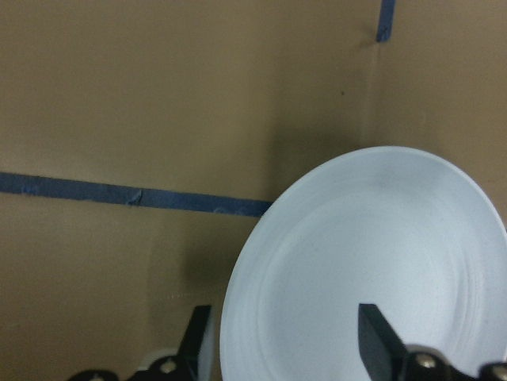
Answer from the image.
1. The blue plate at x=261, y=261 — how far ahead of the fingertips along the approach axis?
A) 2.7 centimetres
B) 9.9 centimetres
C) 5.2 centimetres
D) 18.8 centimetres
C)
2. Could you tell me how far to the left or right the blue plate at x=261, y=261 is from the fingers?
Left: 0.9 centimetres.
